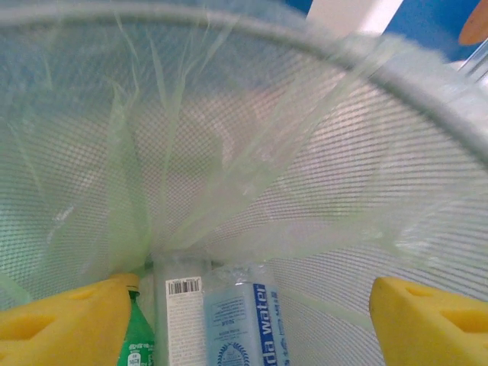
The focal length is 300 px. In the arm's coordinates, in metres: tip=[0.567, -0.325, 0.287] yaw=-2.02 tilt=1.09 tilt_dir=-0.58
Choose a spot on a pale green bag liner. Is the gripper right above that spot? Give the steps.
Pale green bag liner: pixel (153, 153)
Going straight down, the gripper lands at: (196, 359)
Offset right in the image: about -0.046 m
Offset up in the image: about 0.092 m
Image right, in the arm's axes = (cos(yaw), sin(yaw)) = (cos(-2.02), sin(-2.02)) = (-0.434, -0.901)
Image up, in the arm's axes = (-sin(yaw), cos(yaw)) = (0.901, -0.434)
Move = offset right * image right + offset up * image up = -0.046 * (-0.434, -0.901) + 0.092 * (0.901, -0.434) = (0.103, 0.002) m
Target = tip + move = (0.567, -0.325) + (0.103, 0.002) = (0.670, -0.323) m
Distance to move = sqrt(0.103^2 + 0.002^2) = 0.103 m
Lined up (within 0.02 m)? 0.103 >= 0.02, so no
